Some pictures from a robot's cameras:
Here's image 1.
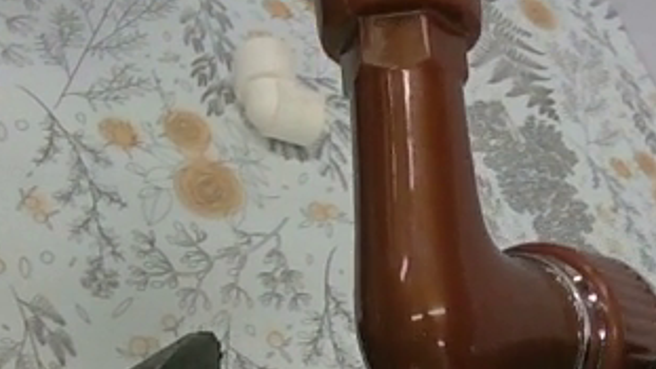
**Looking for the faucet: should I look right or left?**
right

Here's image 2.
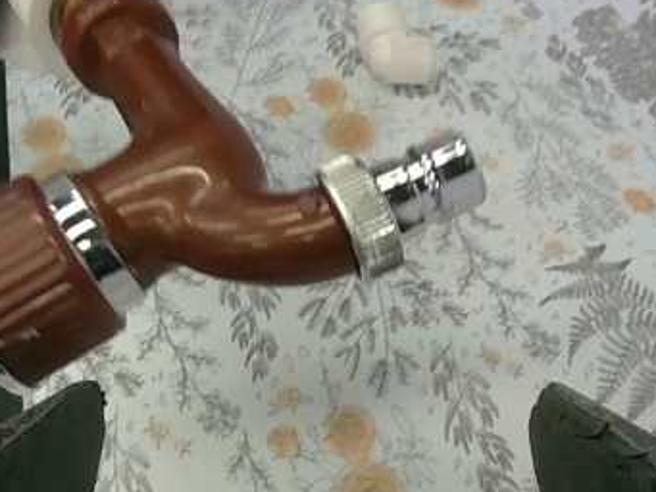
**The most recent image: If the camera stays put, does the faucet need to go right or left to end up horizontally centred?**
right

